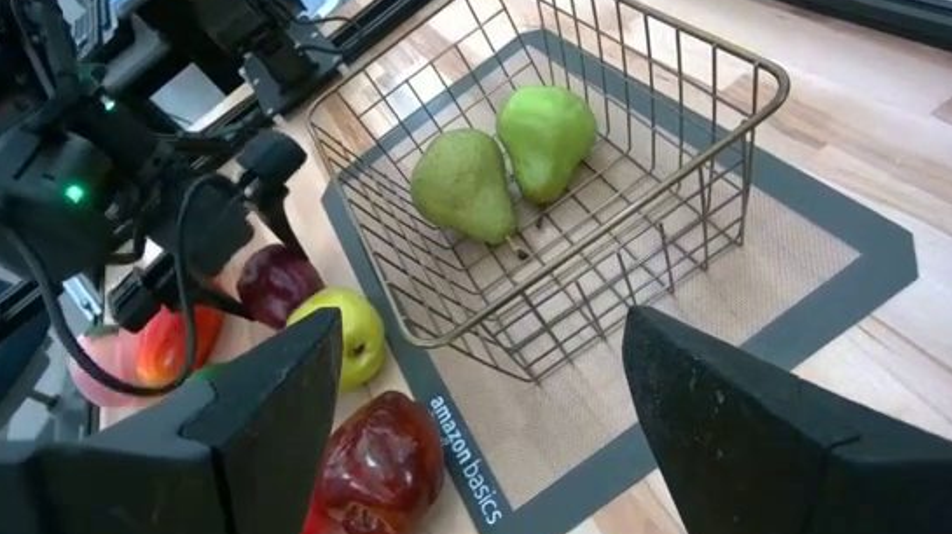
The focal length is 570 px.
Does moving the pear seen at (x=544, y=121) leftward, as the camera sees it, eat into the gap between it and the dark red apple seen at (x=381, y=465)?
yes
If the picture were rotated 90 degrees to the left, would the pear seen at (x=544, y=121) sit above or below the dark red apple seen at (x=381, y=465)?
above
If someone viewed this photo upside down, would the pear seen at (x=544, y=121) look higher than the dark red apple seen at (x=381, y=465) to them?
no
